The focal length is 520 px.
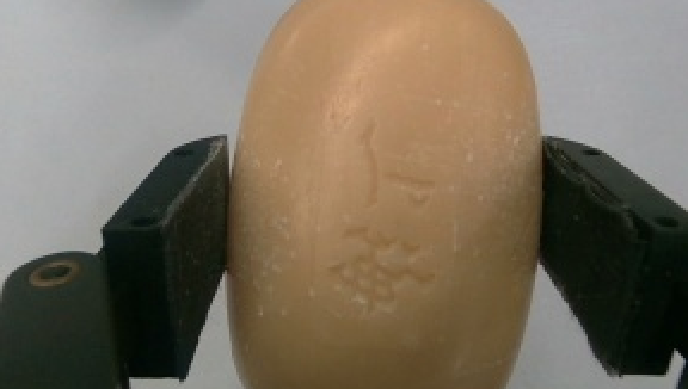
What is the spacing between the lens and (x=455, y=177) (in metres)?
0.081

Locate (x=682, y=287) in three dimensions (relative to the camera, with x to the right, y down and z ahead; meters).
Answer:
(0.047, 0.013, 0.071)

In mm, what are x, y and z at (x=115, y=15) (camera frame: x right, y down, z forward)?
(-92, -73, 207)

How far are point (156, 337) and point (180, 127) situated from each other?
0.441 feet

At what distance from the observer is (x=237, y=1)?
0.206m

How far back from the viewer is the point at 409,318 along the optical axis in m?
0.080

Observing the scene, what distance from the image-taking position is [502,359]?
87 mm

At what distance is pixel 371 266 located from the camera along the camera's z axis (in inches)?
3.12

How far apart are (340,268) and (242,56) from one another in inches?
5.65

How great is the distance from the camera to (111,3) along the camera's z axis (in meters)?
0.209

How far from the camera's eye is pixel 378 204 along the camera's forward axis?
7.9 centimetres

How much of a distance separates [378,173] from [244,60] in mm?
138

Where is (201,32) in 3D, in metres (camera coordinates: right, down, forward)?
(-0.056, -0.065, 0.204)

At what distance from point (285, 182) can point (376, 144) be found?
16 mm

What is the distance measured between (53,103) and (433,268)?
0.595 feet

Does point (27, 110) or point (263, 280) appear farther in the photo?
point (27, 110)

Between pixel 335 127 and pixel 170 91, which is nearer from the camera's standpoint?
pixel 335 127

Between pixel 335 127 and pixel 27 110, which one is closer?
pixel 335 127

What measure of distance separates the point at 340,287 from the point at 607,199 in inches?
1.71

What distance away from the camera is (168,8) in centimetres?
20.7

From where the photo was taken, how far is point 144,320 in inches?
2.92
